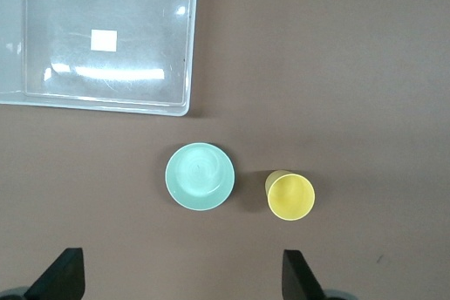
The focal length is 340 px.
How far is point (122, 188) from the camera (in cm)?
62.8
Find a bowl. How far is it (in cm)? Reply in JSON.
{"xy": [200, 176], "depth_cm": 62.0}
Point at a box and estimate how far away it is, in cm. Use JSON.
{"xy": [1, 16], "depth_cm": 53.8}
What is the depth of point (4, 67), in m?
0.556
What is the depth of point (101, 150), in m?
0.619
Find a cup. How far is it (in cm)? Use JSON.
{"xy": [290, 195], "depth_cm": 57.3}
